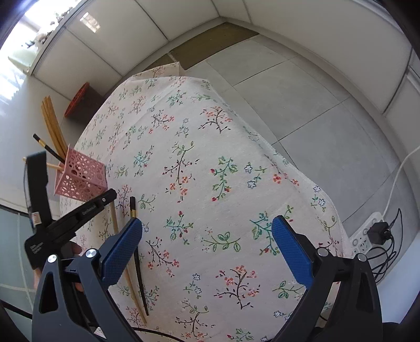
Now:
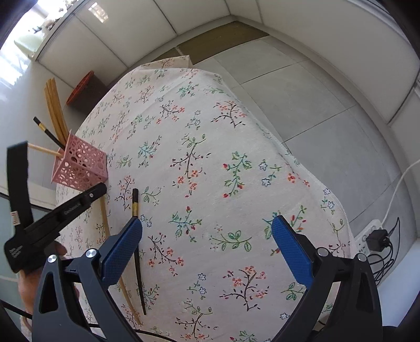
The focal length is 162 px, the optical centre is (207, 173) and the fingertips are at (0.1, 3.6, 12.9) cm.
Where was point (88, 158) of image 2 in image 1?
[87, 170]
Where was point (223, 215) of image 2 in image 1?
[212, 218]
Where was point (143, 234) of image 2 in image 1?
[142, 236]
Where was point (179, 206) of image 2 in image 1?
[172, 211]
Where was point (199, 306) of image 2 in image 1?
[195, 305]
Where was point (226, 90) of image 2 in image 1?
[213, 96]
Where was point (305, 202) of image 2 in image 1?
[292, 201]
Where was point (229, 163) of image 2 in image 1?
[216, 168]
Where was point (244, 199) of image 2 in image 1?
[231, 202]
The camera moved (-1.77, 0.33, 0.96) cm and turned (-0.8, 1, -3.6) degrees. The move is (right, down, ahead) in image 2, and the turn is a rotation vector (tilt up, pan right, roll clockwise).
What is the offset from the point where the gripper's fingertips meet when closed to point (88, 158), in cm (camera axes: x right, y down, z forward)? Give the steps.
In image 1: (87, 170)
Lens distortion: too large to triangulate
Depth: about 23.7 cm
Right of the camera: about -21.8 cm
Down from the camera: about -2.8 cm
From the fingertips = (right, down, depth) - fingertips = (-21.8, -2.8, 23.7) - (0.1, 3.6, 12.9) = (-21.9, -6.4, 10.8) cm
Is that point where the fingertips would close? no
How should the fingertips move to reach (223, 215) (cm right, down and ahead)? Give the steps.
In image 1: (212, 218)
Lens distortion: small
Corrected for the turn = (212, 218) rotated by (0.8, -1, 3.6) degrees = (206, 216)
Shift in x = 206 - 223 = -17 px
Pixels from centre = 206 - 207 = -1 px
Depth = (focal length * move right - pixels from centre * move ahead) / shift = (162 * (-1.77) - (-1) * 0.96) / (-17) = (-286.74 - (-0.96)) / (-17) = -285.78 / (-17) = 16.8 cm
Right of the camera: about 1.7 cm
Down from the camera: about 4.5 cm
From the fingertips = (right, down, depth) - fingertips = (1.7, 4.5, 16.8) - (0.1, 3.6, 12.9) = (1.6, 0.9, 3.9) cm
Is that point where the fingertips would close? no
